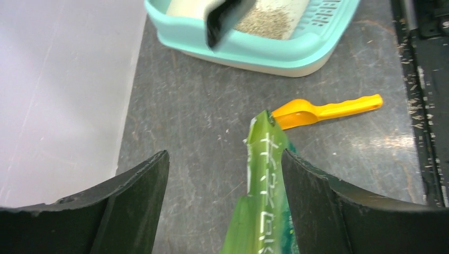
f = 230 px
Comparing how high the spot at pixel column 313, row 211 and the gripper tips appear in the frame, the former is lower.
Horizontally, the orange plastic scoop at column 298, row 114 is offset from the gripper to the right.
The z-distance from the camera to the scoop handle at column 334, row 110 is 16.5 inches.
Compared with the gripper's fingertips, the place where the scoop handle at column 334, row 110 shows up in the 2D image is higher.
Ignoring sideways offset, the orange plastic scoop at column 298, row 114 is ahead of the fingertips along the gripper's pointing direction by 8.4 inches.
